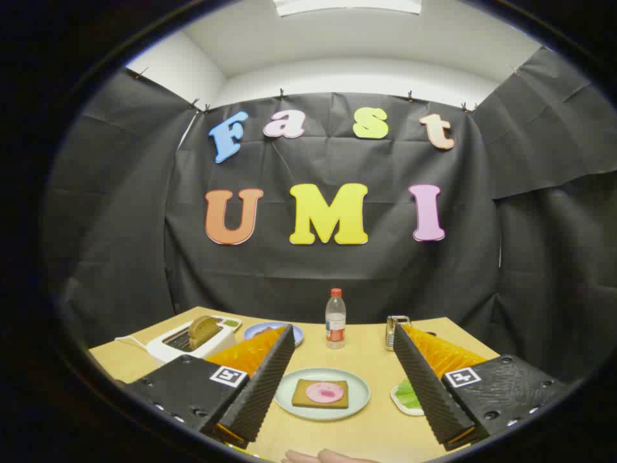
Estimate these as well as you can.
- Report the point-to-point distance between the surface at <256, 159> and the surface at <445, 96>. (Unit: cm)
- Approximately 134.6 cm.
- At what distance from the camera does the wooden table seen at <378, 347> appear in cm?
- Approximately 54.2 cm.
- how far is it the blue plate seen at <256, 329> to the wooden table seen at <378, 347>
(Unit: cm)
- Approximately 43.0 cm.
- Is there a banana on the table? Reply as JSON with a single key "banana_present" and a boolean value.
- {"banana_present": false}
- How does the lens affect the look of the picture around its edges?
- The wide fisheye-style view is curved, with dark rounded borders at the corners.
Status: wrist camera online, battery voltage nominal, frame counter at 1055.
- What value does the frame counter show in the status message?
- 1055
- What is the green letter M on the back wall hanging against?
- The M is yellow, and it hangs against black fabric.
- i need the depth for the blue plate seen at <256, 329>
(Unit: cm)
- Approximately 66.0 cm.
